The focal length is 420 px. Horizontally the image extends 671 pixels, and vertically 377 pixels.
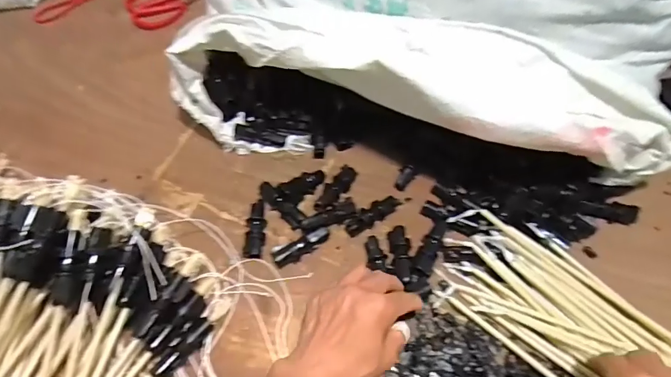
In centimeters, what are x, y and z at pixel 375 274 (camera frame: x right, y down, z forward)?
(3.7, 7.9, 39.1)

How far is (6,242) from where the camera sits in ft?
1.237

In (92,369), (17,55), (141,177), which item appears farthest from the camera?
(17,55)

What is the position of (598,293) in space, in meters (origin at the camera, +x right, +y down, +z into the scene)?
(0.268, 0.107, 0.432)

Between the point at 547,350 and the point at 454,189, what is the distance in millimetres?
193

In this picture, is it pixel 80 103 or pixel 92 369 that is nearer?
pixel 92 369

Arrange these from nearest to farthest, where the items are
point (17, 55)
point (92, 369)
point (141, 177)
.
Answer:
point (92, 369) < point (141, 177) < point (17, 55)

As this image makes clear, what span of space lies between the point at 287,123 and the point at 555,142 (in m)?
0.303

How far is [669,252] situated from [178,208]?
1.886 ft

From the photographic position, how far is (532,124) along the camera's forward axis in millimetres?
396

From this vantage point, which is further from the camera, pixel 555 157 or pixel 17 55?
pixel 17 55

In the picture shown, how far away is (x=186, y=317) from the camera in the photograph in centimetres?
41.8

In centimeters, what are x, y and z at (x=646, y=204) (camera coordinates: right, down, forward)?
(37.7, 1.9, 51.4)

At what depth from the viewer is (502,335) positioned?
420mm

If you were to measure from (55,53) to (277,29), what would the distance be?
370 mm

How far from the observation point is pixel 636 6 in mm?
395

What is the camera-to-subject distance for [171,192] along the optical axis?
0.503 m

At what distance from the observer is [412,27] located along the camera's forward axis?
0.428 metres

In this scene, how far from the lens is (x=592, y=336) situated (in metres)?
0.410

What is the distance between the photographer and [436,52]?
1.344 feet

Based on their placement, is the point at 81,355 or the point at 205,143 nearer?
the point at 81,355

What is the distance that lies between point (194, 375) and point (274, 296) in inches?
4.03

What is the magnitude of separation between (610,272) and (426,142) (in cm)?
27.5
